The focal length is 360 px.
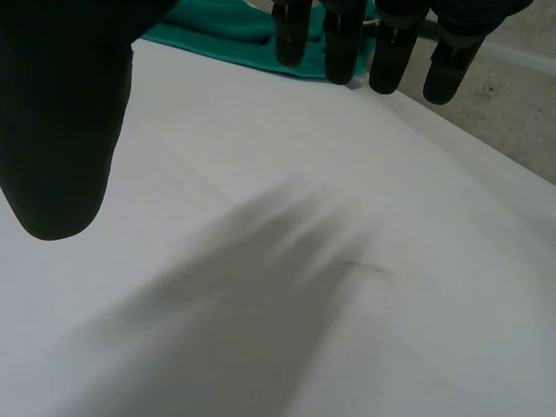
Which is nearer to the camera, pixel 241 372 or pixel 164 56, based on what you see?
pixel 241 372

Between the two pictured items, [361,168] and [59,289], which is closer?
[59,289]

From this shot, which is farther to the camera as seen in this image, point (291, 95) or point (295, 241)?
point (291, 95)

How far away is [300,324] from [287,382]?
0.034 meters

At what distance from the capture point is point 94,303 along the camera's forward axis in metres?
0.168

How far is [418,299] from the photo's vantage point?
0.818 ft

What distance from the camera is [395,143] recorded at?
0.457 metres

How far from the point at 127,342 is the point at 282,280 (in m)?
0.093

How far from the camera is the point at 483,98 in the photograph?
0.611 metres

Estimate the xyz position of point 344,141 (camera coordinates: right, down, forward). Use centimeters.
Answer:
(7.4, -7.5, 40.0)

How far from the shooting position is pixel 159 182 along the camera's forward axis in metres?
0.245

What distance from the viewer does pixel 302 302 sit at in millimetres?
212

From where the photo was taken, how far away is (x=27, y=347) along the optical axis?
14.6cm

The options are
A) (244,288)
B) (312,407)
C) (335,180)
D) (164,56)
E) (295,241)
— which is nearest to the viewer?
(312,407)

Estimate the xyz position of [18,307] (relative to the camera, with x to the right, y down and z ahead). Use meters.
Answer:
(-0.115, 0.044, 0.156)

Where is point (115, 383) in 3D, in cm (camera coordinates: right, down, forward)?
(-6.8, 7.3, 14.8)

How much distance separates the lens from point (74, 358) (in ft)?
0.489

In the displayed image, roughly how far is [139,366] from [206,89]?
0.962 ft

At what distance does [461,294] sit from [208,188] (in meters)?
0.205

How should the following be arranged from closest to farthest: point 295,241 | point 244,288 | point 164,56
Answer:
point 244,288 → point 295,241 → point 164,56

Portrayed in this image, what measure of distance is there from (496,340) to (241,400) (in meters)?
0.189

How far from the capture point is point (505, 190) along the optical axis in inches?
18.96

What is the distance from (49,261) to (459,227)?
33.8 cm
